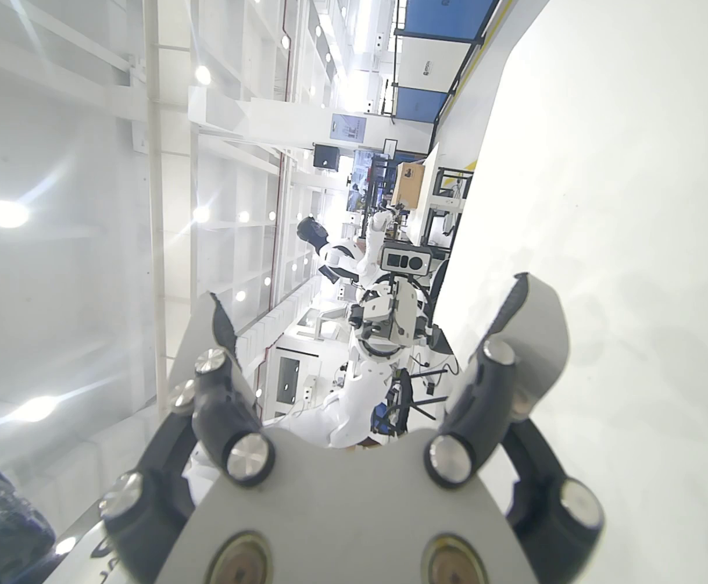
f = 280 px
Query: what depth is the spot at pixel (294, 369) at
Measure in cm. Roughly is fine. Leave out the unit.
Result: 615
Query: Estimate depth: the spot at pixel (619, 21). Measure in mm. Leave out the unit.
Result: 223
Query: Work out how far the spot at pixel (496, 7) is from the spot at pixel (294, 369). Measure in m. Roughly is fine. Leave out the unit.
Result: 6.48
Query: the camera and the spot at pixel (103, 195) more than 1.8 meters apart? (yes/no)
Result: Yes
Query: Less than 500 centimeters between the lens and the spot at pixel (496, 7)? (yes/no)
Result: Yes
